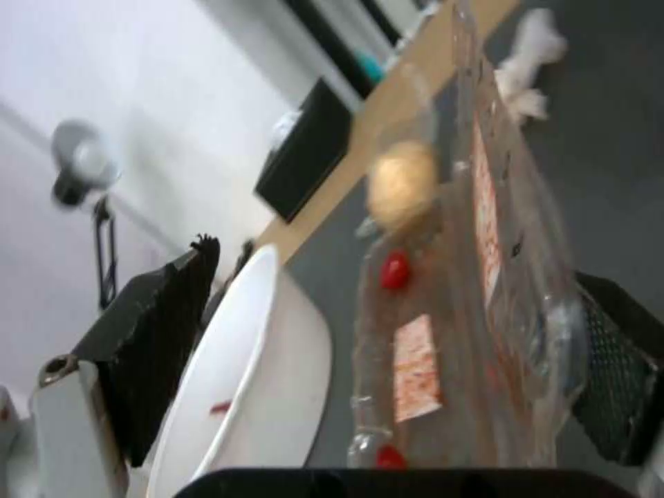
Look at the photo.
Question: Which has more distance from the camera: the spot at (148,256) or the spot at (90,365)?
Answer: spot at (148,256)

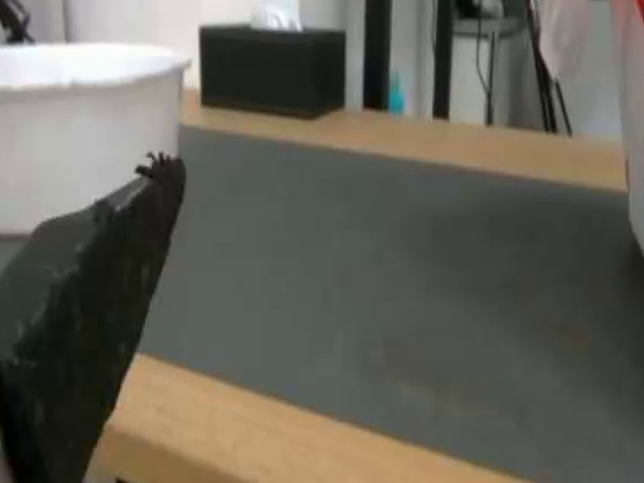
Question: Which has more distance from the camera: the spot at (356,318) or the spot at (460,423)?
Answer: spot at (356,318)

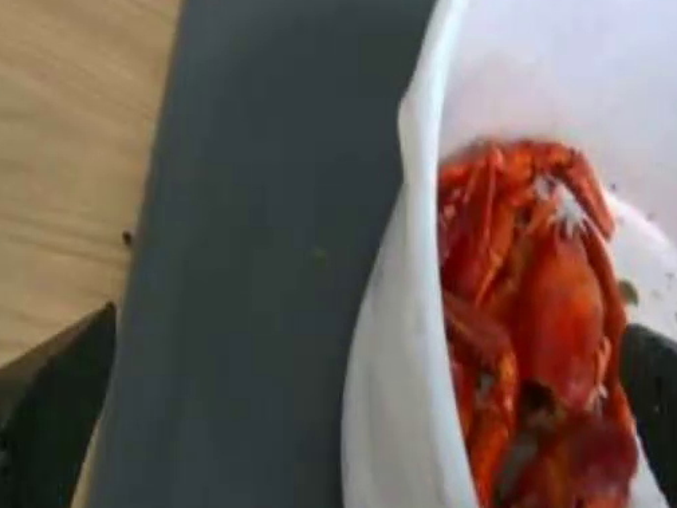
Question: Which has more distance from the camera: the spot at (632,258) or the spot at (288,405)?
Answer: spot at (632,258)

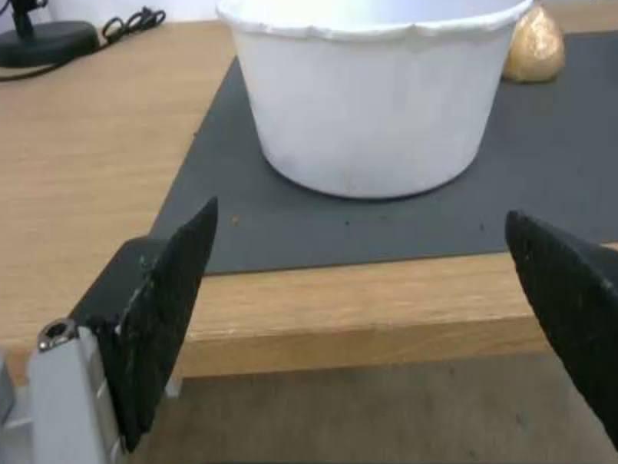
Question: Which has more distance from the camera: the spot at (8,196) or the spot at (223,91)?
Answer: spot at (223,91)

